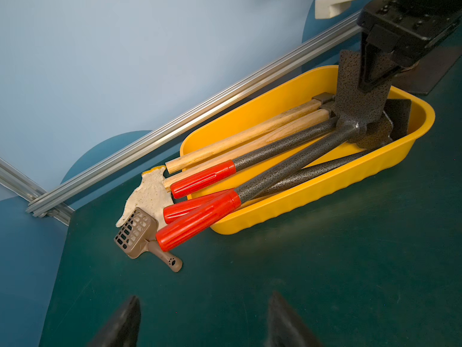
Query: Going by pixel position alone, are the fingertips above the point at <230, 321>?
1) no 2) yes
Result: 2)
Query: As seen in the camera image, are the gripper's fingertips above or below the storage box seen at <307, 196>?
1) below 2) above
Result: 1)
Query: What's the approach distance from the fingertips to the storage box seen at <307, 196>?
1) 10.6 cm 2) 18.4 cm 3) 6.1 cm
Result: 2)
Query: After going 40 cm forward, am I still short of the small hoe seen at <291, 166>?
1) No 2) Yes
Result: 1)
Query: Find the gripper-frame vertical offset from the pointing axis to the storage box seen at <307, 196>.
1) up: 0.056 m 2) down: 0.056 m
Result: 2)
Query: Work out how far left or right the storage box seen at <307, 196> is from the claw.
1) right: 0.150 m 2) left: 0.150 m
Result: 1)
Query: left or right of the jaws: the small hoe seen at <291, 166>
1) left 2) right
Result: 2)
